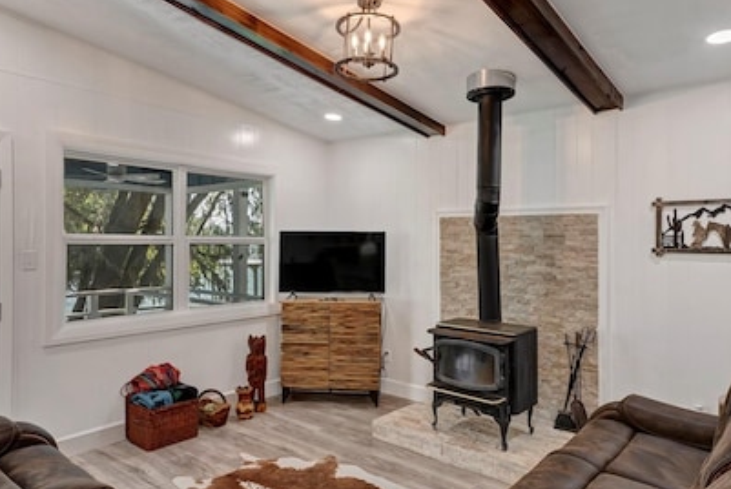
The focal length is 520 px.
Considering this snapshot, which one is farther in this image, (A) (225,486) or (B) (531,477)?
(A) (225,486)

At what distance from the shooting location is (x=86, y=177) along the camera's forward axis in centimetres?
362

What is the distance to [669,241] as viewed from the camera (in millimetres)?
3489

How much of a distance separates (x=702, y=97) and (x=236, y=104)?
11.2ft

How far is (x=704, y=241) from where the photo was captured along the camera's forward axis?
335 centimetres

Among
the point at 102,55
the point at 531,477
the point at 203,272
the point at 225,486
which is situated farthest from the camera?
the point at 203,272

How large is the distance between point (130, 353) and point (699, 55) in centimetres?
412

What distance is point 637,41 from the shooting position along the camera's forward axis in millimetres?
2848

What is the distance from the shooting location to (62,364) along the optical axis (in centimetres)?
339

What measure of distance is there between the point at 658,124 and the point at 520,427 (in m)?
2.27

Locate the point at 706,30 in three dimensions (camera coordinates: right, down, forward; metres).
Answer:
(1.73, -1.09, 2.67)

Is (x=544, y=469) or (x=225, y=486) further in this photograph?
(x=225, y=486)

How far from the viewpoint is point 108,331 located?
3581 mm

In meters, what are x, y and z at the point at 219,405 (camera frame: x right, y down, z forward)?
(-1.12, 1.23, 3.97)

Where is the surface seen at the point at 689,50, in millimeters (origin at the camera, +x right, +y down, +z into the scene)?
(1791, -1079, 2910)

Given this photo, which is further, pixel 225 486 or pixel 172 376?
pixel 172 376

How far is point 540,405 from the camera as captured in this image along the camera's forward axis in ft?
13.3

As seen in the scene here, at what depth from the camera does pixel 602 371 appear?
12.4 feet

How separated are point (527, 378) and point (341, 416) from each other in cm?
155

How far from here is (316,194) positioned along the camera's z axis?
5176 mm

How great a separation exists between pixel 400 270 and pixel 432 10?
2.58 m

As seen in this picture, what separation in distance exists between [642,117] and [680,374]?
173cm

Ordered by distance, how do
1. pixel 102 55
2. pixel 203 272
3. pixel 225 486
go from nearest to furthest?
pixel 225 486
pixel 102 55
pixel 203 272
